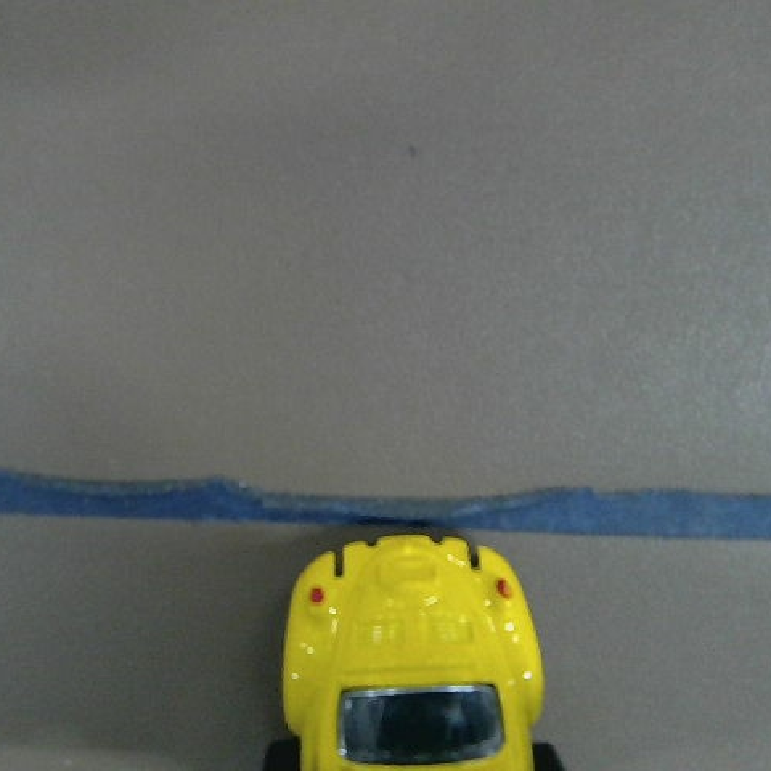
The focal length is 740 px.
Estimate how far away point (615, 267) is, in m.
0.139
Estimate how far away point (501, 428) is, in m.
0.144
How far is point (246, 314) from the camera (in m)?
0.139
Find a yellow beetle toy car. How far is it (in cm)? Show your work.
Pixel: (412, 667)
Opposite edges: (285, 652), (538, 652)
Size in pixels = 538 − 285 = 253 px
True size ≈ 4.3 cm
Distance = focal length × true size ÷ size in pixels = 740 × 4.3 ÷ 253 = 12.6 cm
